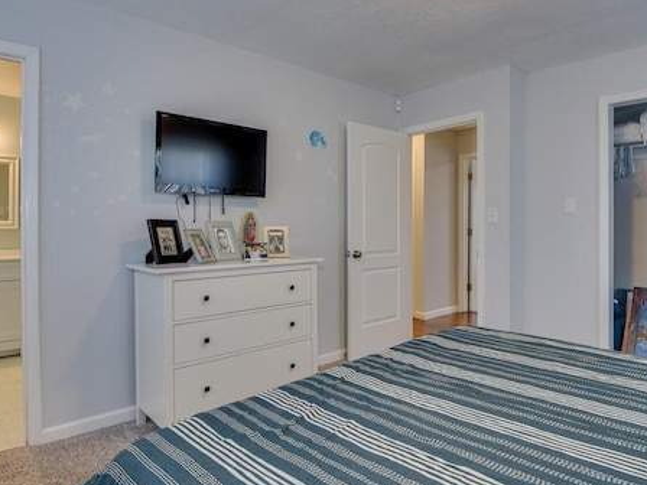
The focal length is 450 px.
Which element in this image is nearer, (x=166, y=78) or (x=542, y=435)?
(x=542, y=435)

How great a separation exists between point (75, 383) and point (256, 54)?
94.0 inches

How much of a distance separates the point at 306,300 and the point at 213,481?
2.11 m

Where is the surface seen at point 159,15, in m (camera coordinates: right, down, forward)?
(-0.96, -1.33, 2.61)

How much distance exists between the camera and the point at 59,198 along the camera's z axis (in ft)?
8.06

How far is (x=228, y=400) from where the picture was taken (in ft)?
8.71

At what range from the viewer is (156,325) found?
7.93 feet

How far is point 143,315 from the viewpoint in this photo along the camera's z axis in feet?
8.40

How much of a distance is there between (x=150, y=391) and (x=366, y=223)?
2.08 metres

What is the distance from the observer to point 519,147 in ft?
11.5

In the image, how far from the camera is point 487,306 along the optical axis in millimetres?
3526

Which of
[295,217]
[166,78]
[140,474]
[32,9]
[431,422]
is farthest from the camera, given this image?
[295,217]

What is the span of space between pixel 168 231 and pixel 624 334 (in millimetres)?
3397

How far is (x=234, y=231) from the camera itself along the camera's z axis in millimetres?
2994

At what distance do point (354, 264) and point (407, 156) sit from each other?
1.17m

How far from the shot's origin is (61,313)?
2489 millimetres

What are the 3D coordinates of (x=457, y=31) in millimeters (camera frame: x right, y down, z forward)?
(839, -1329, 2752)

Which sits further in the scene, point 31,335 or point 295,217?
point 295,217

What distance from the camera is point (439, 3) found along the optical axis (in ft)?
7.86

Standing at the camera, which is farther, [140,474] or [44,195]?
[44,195]

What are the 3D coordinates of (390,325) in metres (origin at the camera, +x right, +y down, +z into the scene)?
(0.60, 0.73, 4.01)

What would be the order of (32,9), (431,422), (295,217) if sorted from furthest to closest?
(295,217)
(32,9)
(431,422)

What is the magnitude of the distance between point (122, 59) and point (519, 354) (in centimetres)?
260
